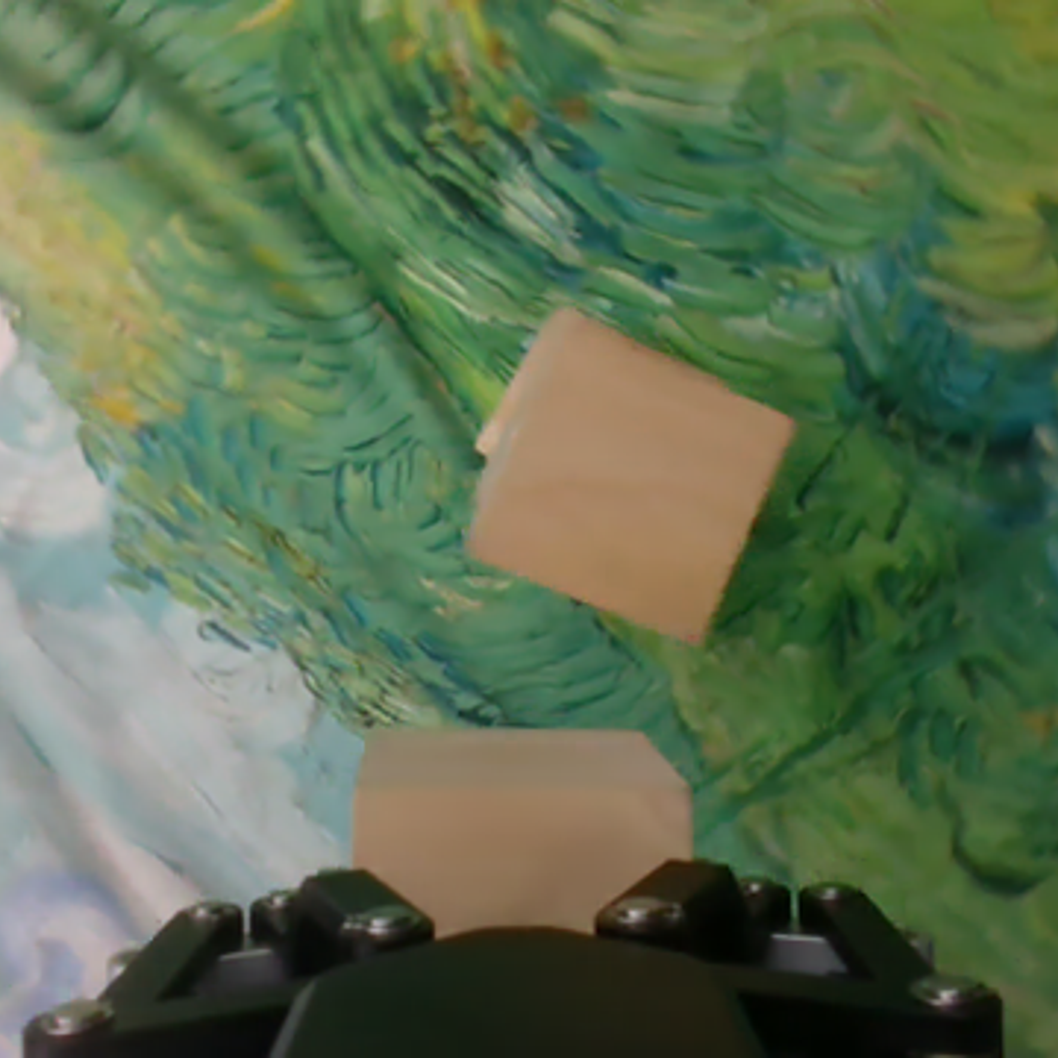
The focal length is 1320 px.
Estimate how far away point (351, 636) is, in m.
0.547
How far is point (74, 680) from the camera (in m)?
0.546
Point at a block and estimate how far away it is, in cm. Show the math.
Pixel: (630, 451)
Opposite edges: (567, 592), (670, 358)
Size in the image = √((670 - 567)² + (592 - 358)²) = 256 px
Physical size ≈ 5.9 cm
Distance = focal length · physical size / size in the image = 1320 · 5.9 / 256 = 30.4 cm
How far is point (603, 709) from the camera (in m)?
0.554
